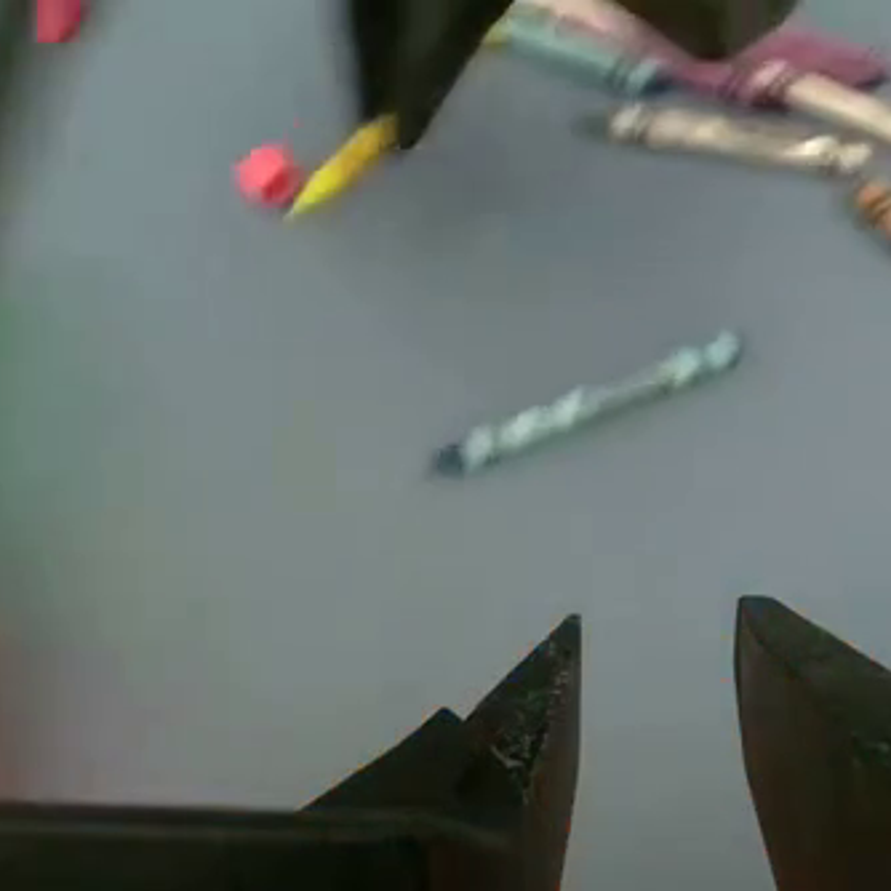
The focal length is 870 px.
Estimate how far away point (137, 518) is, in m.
0.222
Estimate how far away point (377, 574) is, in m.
0.216
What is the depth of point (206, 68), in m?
0.290
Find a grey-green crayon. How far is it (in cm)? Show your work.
Position in the image: (585, 404)
Edge pixels: (434, 466), (739, 345)
Span in the image = √((739 - 434)² + (466 - 345)²) = 328 px
True span ≈ 9.2 cm
Depth = focal length · true span / span in the image = 870 · 9.2 / 328 = 24.4 cm
